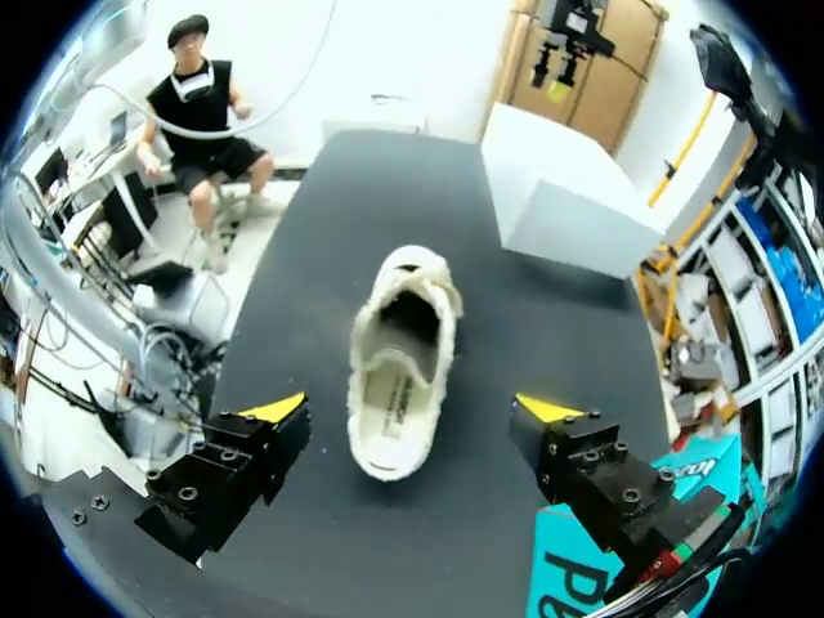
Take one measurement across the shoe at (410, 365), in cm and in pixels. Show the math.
True size ≈ 8.3 cm
Edge pixels: (349, 352), (448, 373)
Size in the image = √((448 − 349)² + (373 − 352)²) = 101 px
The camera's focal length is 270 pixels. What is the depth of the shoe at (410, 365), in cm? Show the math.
Distance = focal length × true size / size in the image = 270 × 8.3 / 101 = 22.2 cm
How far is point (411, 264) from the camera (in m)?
0.300
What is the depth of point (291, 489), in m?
0.211
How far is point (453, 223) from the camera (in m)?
0.436
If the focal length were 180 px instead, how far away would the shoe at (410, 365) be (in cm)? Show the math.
Distance = focal length × true size / size in the image = 180 × 8.3 / 101 = 14.8 cm
